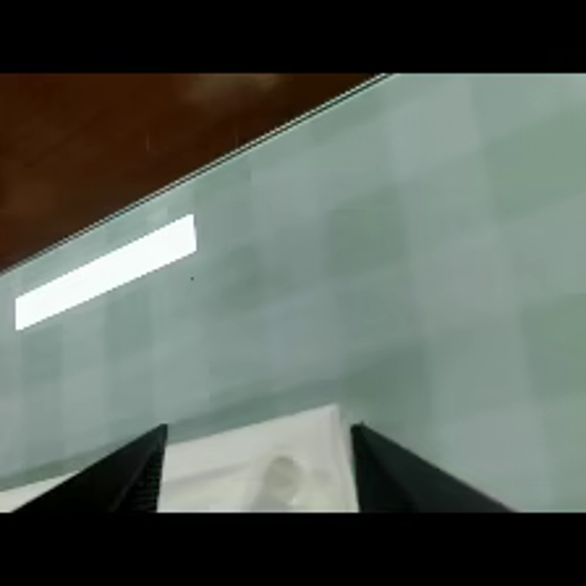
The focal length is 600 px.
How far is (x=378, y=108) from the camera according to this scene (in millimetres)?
297

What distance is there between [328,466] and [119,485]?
0.469 feet

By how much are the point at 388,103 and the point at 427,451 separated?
16.8 centimetres

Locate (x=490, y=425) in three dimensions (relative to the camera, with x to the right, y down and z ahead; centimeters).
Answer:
(9.4, 4.0, 23.9)

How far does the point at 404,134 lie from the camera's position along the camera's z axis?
0.939ft

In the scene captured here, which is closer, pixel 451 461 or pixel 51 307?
pixel 451 461

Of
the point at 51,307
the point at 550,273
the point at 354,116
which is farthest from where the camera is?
the point at 51,307

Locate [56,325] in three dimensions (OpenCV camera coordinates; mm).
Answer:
(-132, 0, 400)

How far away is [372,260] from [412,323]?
0.122ft

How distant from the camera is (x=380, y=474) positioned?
0.166 metres

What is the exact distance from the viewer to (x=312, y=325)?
0.293m

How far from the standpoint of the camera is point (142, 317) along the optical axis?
357 millimetres

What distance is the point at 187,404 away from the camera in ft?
1.065

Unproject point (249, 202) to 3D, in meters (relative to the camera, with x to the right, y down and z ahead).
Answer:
(-0.003, -0.068, 0.330)

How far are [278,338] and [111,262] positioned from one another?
14.0cm

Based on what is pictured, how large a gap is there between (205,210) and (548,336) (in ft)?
0.641

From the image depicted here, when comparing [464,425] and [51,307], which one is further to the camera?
[51,307]

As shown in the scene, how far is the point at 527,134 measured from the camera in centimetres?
25.4

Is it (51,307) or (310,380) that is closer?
(310,380)

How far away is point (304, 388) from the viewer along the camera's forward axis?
28.8 cm

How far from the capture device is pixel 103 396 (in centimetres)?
36.0

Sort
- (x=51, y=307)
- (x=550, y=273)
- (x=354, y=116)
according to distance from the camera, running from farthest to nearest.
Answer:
(x=51, y=307) > (x=354, y=116) > (x=550, y=273)

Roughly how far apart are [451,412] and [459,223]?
0.270 ft
